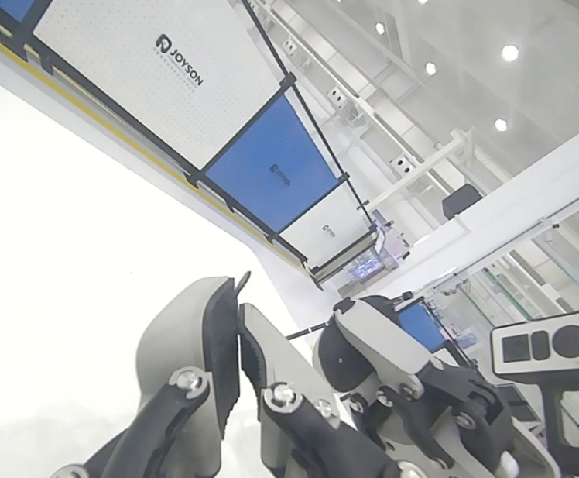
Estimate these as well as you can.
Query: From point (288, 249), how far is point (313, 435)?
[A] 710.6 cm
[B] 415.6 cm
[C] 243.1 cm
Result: [B]
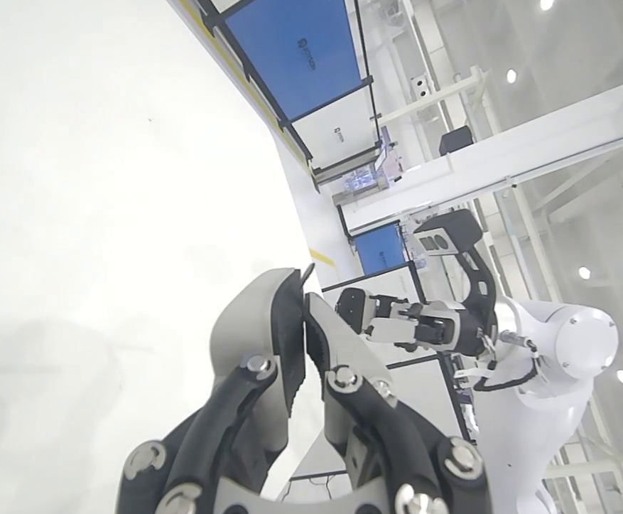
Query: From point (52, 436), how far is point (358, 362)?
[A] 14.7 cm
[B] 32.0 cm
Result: [A]
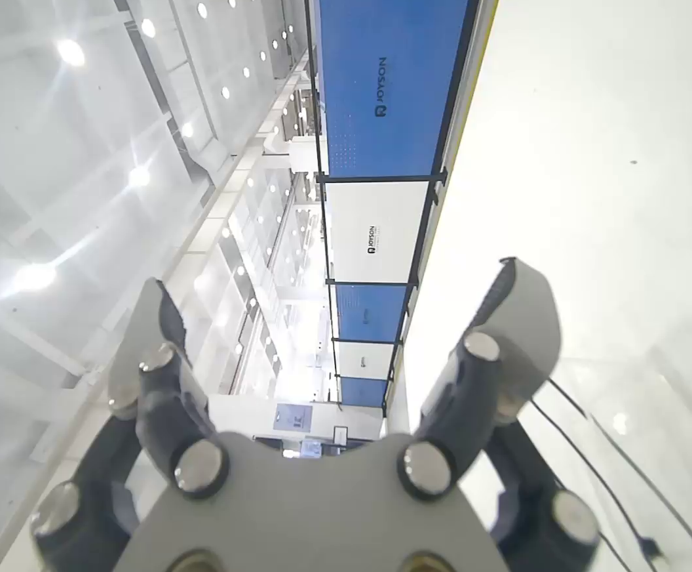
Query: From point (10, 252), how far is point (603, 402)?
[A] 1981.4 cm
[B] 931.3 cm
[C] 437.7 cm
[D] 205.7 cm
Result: [C]
